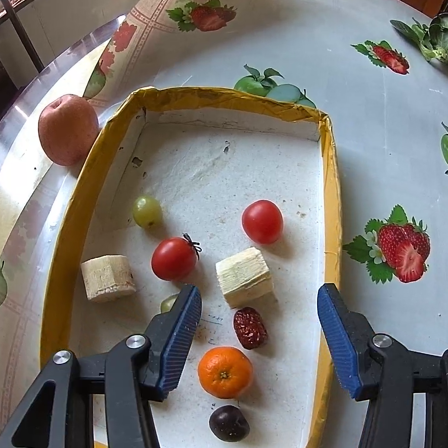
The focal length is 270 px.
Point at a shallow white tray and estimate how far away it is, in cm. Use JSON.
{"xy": [330, 179], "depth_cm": 20.1}
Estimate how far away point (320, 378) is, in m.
0.15
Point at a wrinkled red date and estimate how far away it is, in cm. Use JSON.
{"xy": [250, 327], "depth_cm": 16.5}
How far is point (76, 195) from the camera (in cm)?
16.2
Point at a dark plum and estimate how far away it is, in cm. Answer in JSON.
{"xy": [229, 424], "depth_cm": 13.3}
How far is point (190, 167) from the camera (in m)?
0.23
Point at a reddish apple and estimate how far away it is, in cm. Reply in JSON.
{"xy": [68, 128], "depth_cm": 19.5}
